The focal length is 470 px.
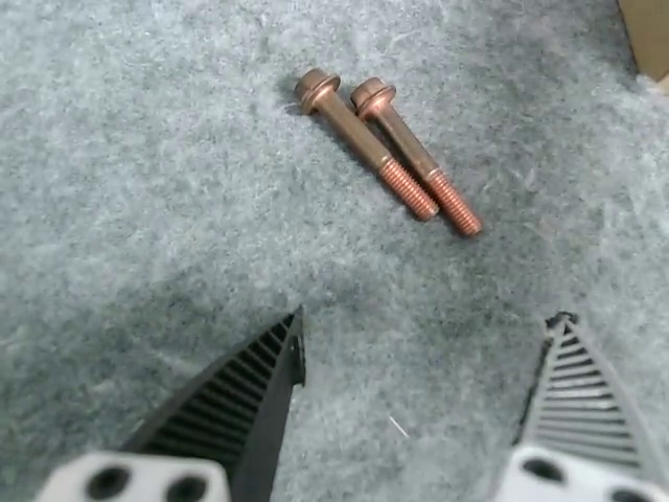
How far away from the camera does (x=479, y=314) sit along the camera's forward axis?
18.1 cm

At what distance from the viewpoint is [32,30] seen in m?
0.193

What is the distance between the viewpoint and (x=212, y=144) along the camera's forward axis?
18.7 centimetres

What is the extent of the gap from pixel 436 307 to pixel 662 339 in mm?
95

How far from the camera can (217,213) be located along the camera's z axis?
0.584ft

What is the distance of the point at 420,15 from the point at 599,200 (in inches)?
4.74

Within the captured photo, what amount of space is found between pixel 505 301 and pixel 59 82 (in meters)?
0.195

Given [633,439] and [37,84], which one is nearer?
[633,439]

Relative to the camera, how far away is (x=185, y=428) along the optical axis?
8.8 centimetres

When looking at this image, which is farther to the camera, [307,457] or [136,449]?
[307,457]

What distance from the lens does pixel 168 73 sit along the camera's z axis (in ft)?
0.640

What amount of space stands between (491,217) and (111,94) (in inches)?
6.36

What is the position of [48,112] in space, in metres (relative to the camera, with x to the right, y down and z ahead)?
(-0.109, -0.053, 0.181)

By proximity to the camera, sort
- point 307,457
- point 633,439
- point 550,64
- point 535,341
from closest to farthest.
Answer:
point 633,439
point 307,457
point 535,341
point 550,64

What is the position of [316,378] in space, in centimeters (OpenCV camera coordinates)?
(-0.6, 4.4, 16.4)

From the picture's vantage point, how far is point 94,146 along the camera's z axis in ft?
0.587

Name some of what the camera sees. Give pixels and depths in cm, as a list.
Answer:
- box [648, 31]: 24.2 cm

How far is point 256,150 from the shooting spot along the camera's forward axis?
19.0 cm
